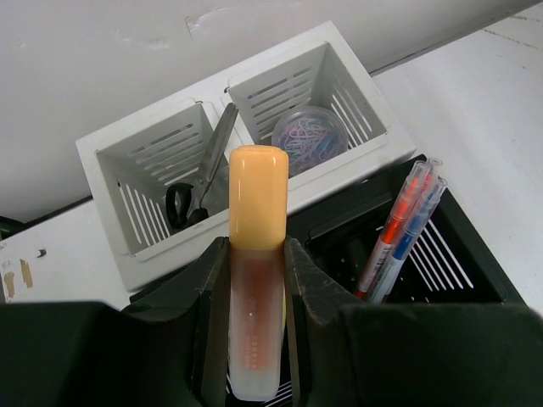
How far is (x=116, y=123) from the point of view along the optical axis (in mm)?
215

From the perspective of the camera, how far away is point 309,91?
0.26 m

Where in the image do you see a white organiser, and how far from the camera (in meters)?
(106,153), 0.214 meters

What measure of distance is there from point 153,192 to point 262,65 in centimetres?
14.0

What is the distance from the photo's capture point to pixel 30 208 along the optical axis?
37.5 centimetres

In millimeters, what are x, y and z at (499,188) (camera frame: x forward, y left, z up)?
(309, -212, 18)

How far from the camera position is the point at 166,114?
0.696 feet

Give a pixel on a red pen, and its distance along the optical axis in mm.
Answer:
(391, 231), 191 mm

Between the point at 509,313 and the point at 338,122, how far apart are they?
24.0 centimetres

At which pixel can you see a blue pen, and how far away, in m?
[417, 227], 0.182 m

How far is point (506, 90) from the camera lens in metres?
0.34

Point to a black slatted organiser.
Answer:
(475, 271)

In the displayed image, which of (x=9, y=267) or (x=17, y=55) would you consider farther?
(x=9, y=267)

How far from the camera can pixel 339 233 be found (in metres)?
0.20

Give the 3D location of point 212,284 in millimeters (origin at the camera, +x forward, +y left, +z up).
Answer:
(91, 17, -21)

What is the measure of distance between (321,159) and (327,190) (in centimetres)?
7.6

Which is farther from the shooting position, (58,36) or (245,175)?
(58,36)

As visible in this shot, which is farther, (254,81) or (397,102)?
(397,102)

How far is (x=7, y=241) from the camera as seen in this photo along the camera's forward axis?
1.121ft

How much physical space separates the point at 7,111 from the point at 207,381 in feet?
0.94

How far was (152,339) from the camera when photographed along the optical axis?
0.157ft

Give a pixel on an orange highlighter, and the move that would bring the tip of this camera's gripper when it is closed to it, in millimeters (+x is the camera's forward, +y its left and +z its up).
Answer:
(258,191), offset (-17, 0, 23)
